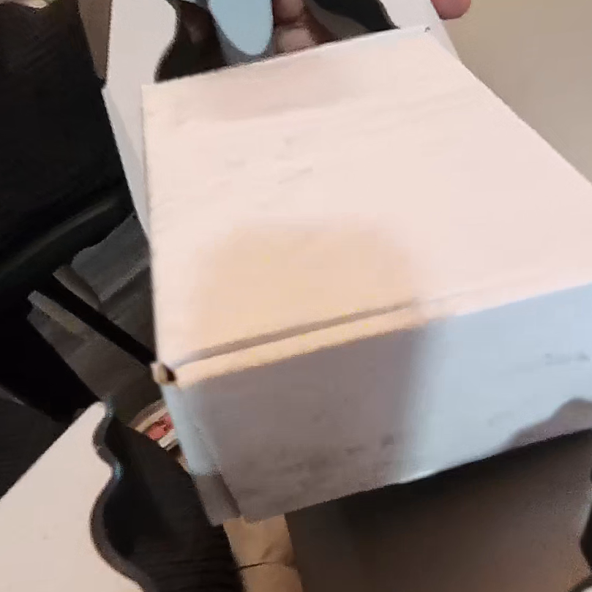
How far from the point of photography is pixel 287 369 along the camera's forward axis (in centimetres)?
11.4

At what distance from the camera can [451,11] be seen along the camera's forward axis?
27.4 centimetres

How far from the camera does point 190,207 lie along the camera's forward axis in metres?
0.159

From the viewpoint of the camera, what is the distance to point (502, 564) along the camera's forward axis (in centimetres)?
13.9

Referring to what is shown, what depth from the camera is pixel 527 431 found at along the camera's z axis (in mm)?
137

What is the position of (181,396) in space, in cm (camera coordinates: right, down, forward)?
(-2.1, 2.0, 11.4)

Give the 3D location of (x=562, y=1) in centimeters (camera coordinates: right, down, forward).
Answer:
(12.2, -12.5, 29.4)

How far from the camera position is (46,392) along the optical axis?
0.490 metres

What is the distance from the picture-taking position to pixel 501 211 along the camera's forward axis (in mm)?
134

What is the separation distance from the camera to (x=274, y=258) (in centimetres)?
13.5

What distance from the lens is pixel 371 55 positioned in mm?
221
